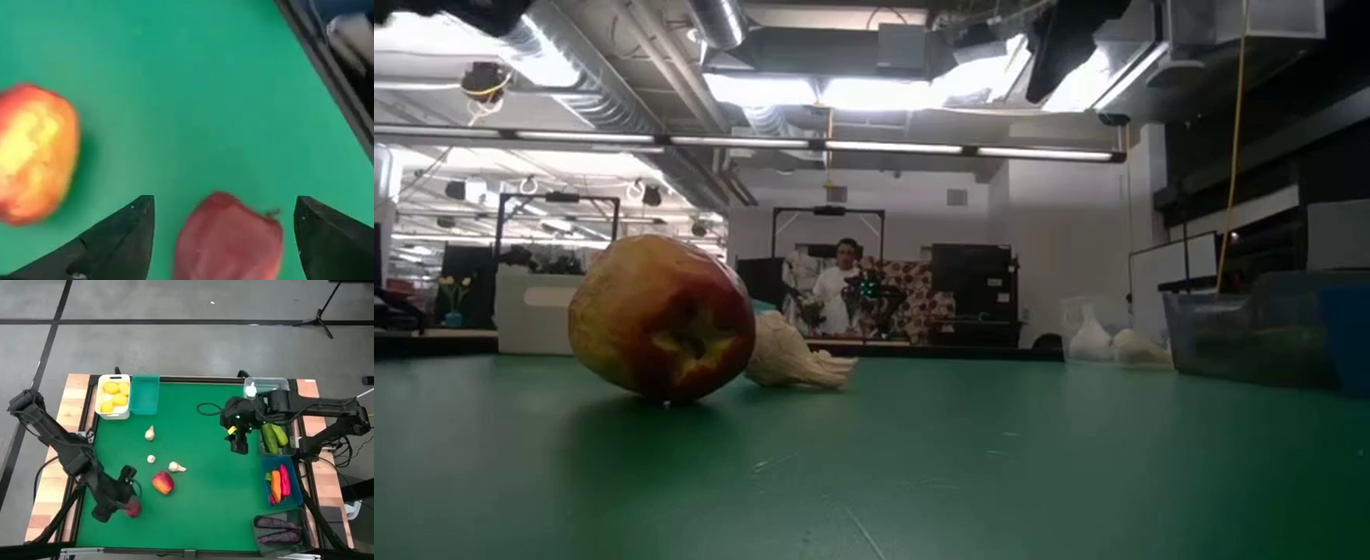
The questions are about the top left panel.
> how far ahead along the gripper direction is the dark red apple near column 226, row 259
About 6 cm along the axis.
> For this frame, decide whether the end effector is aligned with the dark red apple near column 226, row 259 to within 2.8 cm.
no
